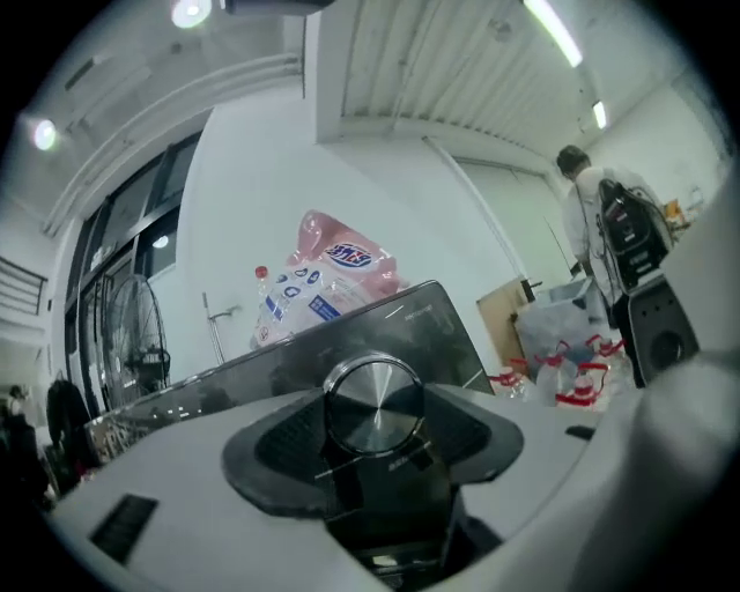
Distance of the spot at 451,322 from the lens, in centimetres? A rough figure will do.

~14 cm

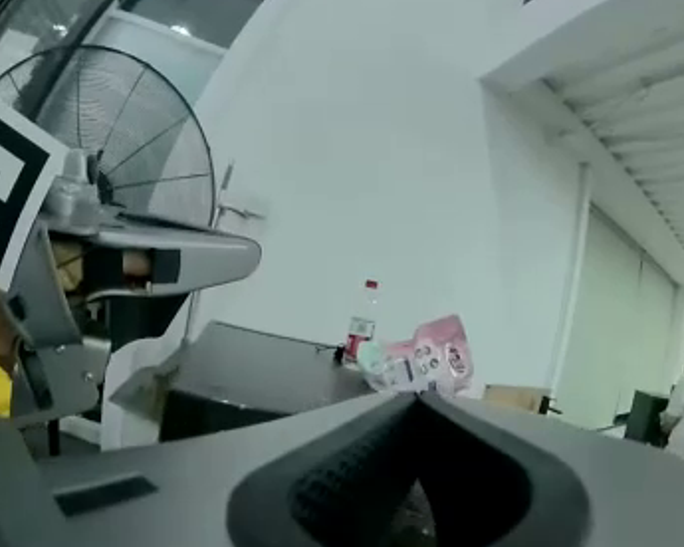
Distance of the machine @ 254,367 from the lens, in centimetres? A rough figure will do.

~58 cm

